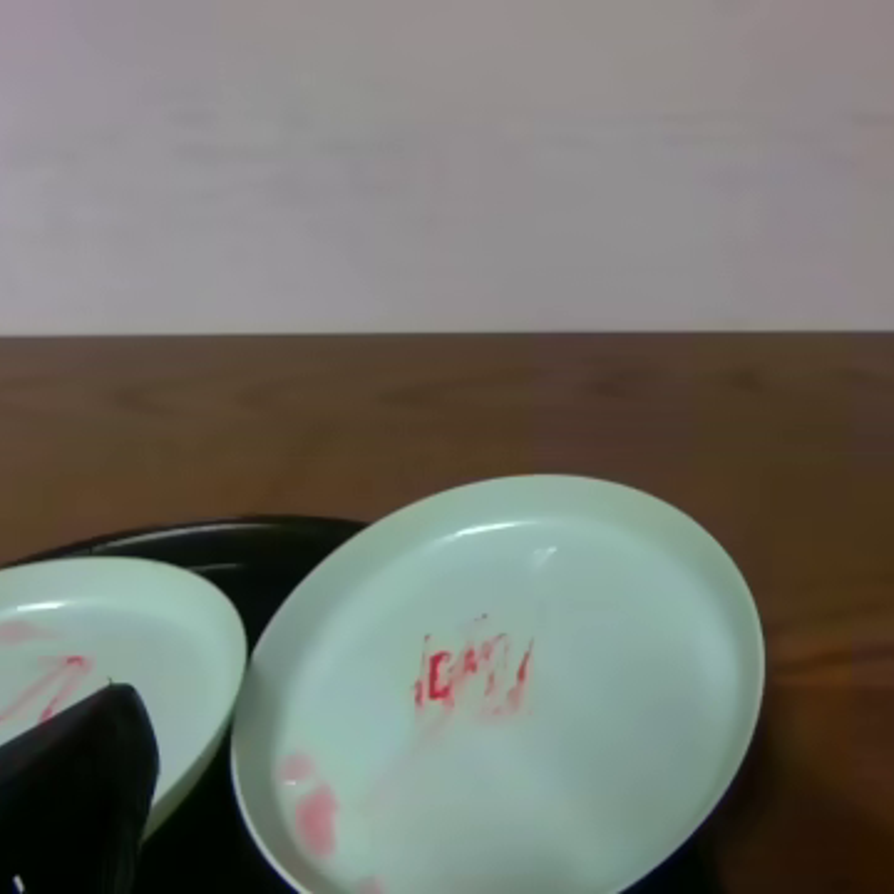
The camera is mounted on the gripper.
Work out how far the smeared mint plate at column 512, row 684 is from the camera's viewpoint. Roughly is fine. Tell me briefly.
28 centimetres, roughly.
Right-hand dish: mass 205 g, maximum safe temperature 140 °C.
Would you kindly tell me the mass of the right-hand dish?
The right-hand dish has a mass of 205 g.
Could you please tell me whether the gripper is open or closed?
It can't be told from this photo, as only a dark tip shows at the lower left edge.
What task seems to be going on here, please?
Possibly cleaning or handling marked dishes.
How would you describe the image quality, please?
Dim, soft and slightly blurry.
